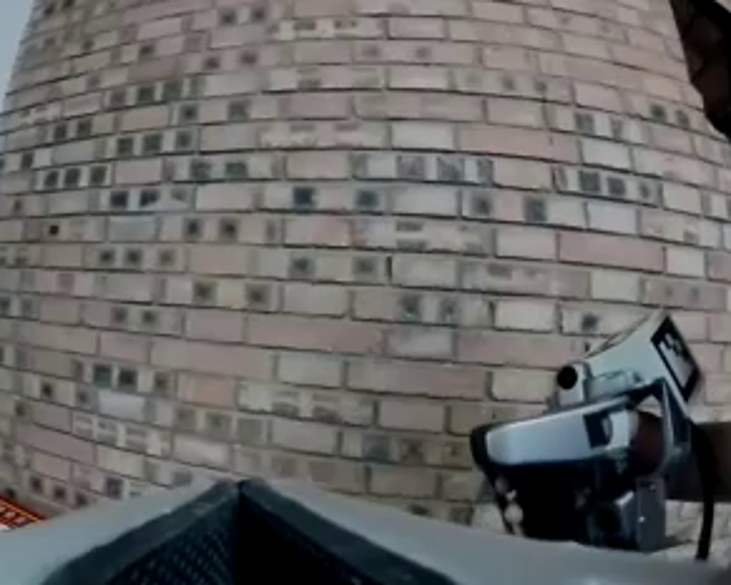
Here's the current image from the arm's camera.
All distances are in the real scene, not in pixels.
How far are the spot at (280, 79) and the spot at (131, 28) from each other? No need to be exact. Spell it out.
sixteen inches
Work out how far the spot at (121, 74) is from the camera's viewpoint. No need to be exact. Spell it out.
twenty-six inches
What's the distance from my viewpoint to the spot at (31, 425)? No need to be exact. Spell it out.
twenty-three inches
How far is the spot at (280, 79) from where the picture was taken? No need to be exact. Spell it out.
twenty-six inches
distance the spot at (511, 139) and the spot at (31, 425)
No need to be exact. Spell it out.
forty-five inches
